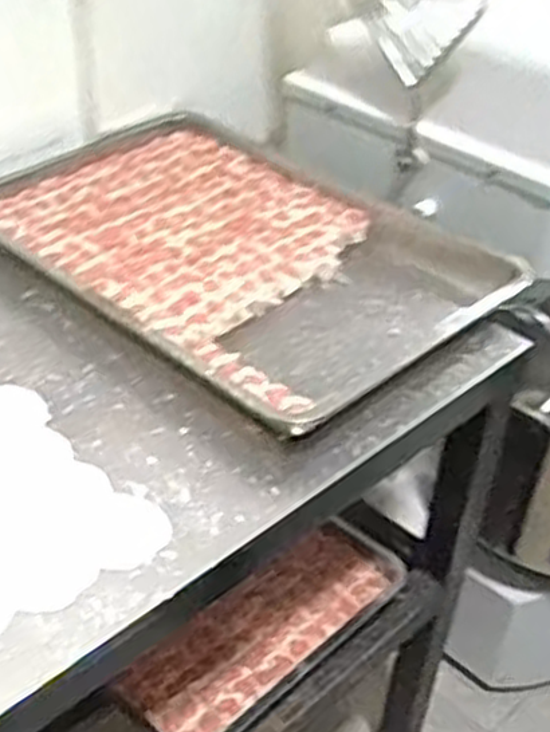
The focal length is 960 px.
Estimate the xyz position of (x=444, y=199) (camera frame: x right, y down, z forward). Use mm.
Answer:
(215, -210, 1269)

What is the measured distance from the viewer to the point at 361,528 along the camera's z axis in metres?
1.220

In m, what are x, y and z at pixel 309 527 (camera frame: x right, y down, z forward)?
(0.043, 0.206, 1.206)

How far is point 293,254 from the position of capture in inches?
43.41

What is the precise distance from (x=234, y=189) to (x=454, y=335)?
1.233ft

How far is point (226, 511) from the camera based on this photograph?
31.79 inches

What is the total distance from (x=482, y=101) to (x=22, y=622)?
0.807 m

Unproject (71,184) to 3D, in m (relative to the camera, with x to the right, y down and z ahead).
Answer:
(-0.254, -0.224, 1.210)

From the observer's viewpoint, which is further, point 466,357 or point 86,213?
point 86,213

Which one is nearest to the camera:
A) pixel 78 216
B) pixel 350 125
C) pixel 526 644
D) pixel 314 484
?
pixel 314 484

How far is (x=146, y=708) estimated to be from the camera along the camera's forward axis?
39.72 inches

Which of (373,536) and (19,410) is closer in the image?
(19,410)

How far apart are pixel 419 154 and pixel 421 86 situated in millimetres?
85

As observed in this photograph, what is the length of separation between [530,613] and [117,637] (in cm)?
108.1

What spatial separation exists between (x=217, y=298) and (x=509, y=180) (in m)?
0.406

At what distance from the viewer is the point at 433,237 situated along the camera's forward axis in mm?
1123

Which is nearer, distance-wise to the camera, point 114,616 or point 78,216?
point 114,616

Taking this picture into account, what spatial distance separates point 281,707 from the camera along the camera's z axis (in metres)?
1.056

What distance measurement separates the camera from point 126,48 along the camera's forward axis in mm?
1391

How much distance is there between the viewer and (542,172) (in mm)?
1167

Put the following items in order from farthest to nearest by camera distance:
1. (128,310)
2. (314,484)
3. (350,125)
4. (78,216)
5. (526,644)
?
(526,644)
(350,125)
(78,216)
(128,310)
(314,484)

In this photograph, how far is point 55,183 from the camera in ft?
3.999

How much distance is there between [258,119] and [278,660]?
2.618ft
